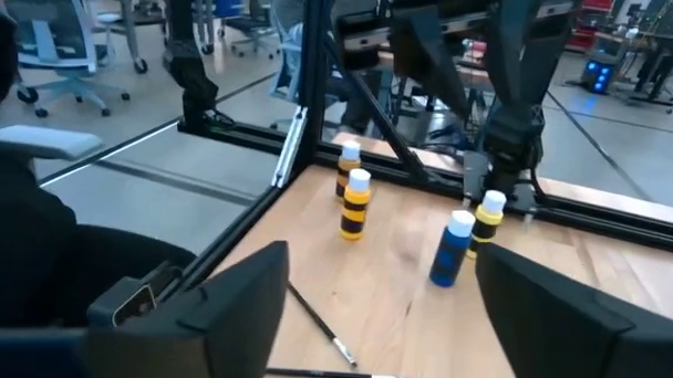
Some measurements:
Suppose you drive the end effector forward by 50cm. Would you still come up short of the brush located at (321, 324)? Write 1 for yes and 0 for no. 0
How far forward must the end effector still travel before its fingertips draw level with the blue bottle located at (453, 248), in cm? ~28.0cm.
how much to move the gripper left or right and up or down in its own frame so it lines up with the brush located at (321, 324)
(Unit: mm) 44mm left, 205mm down.
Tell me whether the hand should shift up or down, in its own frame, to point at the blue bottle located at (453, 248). Down.
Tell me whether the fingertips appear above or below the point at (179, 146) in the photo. Below.
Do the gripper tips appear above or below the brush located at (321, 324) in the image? Above.
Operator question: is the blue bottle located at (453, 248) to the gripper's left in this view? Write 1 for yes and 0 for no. 0
